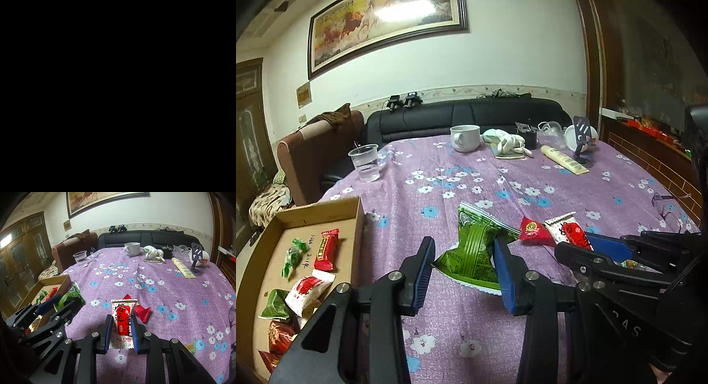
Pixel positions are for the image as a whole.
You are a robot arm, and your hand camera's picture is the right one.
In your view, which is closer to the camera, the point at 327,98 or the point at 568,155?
the point at 568,155

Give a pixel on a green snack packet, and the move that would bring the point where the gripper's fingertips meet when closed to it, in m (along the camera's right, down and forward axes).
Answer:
[475,254], offset (0.007, 0.000, -0.031)

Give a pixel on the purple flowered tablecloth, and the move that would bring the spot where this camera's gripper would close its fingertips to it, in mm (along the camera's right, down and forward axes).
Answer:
[531,177], offset (134, -66, 208)

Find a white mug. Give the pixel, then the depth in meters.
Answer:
[465,138], 0.474 meters

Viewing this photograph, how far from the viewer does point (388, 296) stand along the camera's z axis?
62 millimetres

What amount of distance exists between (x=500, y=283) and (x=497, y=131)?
1.549ft

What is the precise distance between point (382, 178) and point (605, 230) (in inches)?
17.23

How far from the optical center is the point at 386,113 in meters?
1.400

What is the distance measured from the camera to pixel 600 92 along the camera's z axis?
3.576ft

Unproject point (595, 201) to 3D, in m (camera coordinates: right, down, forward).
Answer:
(0.238, 0.015, 0.262)

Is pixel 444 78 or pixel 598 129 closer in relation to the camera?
pixel 598 129

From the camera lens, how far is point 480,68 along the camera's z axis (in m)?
1.365

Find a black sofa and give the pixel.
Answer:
(472, 118)

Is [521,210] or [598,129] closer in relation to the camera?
[521,210]

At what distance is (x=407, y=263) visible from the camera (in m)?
0.088

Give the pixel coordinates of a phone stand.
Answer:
(583, 141)

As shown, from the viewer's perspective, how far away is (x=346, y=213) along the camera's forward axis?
25.2 cm

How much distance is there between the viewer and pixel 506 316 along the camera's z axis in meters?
0.135

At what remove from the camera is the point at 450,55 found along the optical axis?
1304 mm

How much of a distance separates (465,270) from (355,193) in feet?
1.057

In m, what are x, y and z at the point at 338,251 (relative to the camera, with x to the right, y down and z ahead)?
(-0.171, 0.080, 0.197)

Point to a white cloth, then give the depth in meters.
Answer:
(508,141), 0.438 meters

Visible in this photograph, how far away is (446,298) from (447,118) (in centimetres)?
140.8
